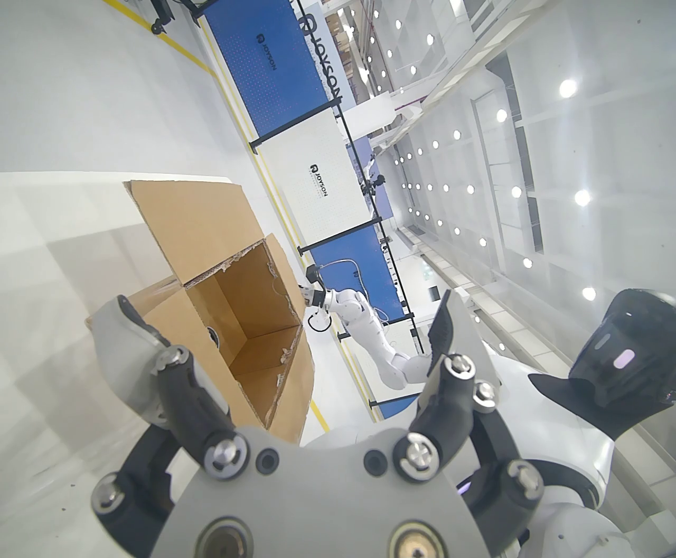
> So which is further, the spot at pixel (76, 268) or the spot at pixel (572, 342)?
the spot at pixel (572, 342)
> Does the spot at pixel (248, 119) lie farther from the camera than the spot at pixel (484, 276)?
no
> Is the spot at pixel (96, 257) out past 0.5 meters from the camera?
no
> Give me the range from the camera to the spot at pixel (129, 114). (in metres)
1.32 meters
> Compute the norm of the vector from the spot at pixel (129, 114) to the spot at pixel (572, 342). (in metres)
7.04 meters
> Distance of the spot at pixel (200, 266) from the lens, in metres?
0.32 meters
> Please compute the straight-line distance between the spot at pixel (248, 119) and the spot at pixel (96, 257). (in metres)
3.30 meters
